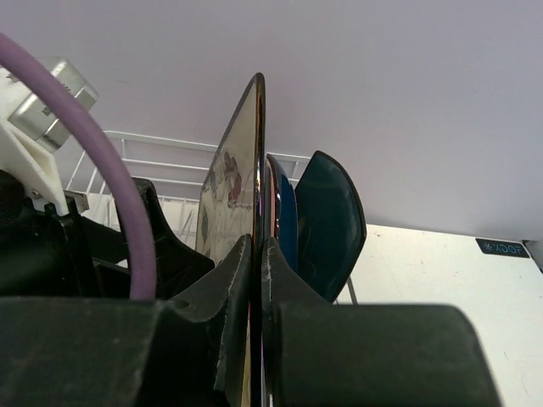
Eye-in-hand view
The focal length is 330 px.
Question: Answer this for the image: the spot at pixel [458, 27] closer to the camera than the spot at pixel [483, 153]? Return JSON.
Answer: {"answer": true}

Question: distance from camera to the spot at pixel [409, 250] in inches? Return JSON.
Answer: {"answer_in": 21.7}

Question: Which of these two is further from the camera: the spot at pixel [439, 70], the spot at pixel [59, 353]? Return JSON.
Answer: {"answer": "spot at pixel [439, 70]"}

Question: Between the spot at pixel [108, 91] and the spot at pixel [435, 152], which is further from where the shot was taken? Return JSON.
Answer: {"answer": "spot at pixel [435, 152]"}

Question: What's the spatial distance between the spot at pixel [108, 91] and the spot at pixel [483, 153] in inches? Return JSON.
Answer: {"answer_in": 19.9}

